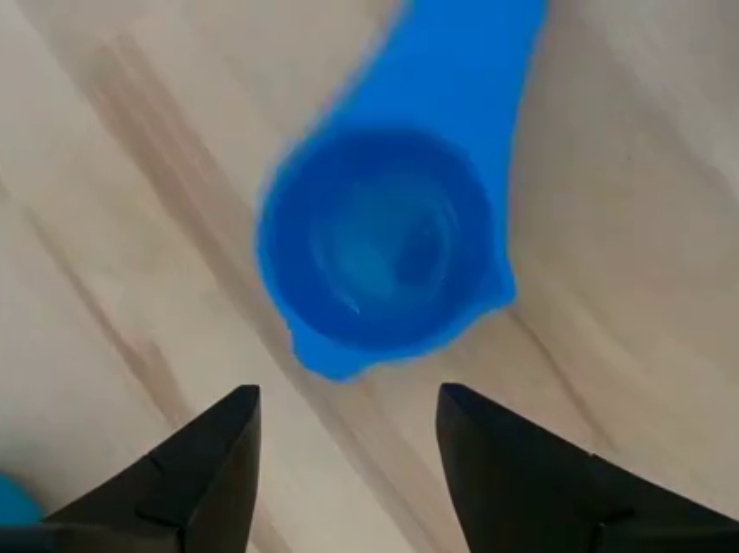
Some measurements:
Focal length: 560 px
how much do i slide the jaws over and up or down so they're lined up on the blue measuring cup at (x=382, y=224)
The in-plane displacement between the gripper axis and the blue measuring cup at (x=382, y=224) amounts to 1.3 cm to the right and 2.2 cm up.
How far in the gripper's pointing direction does the blue measuring cup at (x=382, y=224) lie beyond the fingertips?
The approach-axis offset between the TCP and the blue measuring cup at (x=382, y=224) is 7.7 cm.
